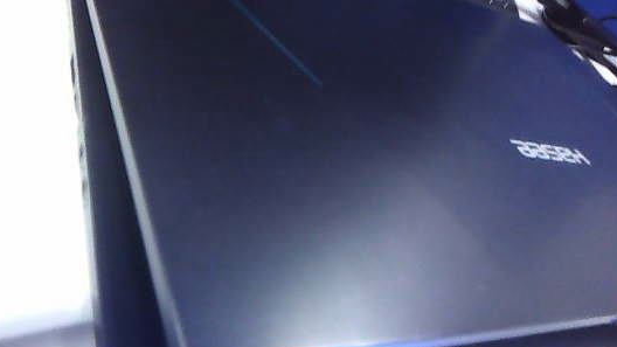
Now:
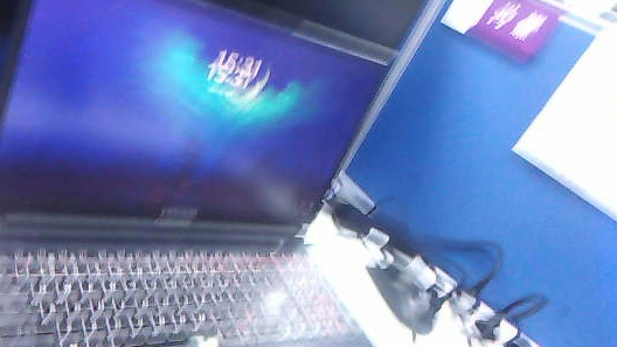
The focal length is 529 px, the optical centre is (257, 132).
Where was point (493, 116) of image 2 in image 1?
out of view
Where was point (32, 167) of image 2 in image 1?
out of view
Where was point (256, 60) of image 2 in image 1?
out of view
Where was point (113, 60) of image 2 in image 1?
out of view
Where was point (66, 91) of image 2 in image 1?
out of view
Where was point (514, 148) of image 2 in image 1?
out of view
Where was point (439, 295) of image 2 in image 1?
out of view
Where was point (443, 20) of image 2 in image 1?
out of view
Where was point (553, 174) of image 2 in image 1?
out of view
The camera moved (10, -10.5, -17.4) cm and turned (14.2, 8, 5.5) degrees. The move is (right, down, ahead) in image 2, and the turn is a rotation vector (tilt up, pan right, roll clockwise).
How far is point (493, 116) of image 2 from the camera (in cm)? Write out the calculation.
Match in image 1: out of view, so can't triangulate
Depth by eye ≈ 84.7 cm
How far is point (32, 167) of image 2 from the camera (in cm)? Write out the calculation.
Match in image 1: out of view, so can't triangulate
Depth by eye ≈ 42.7 cm
